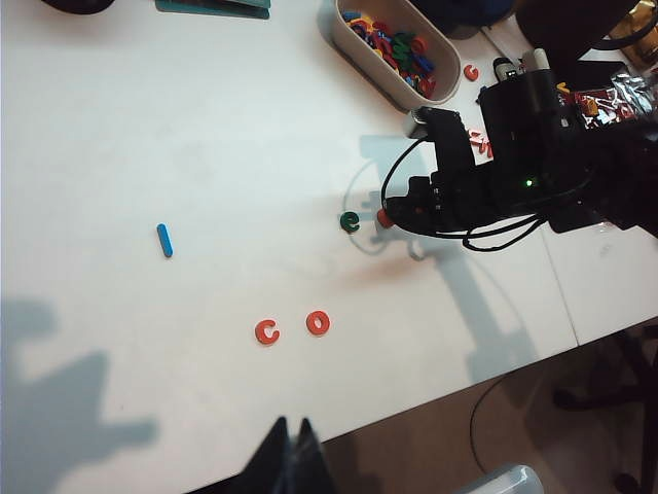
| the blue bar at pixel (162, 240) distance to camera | 43.6cm |
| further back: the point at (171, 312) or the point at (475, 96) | the point at (475, 96) |
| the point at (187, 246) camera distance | 44.9cm |
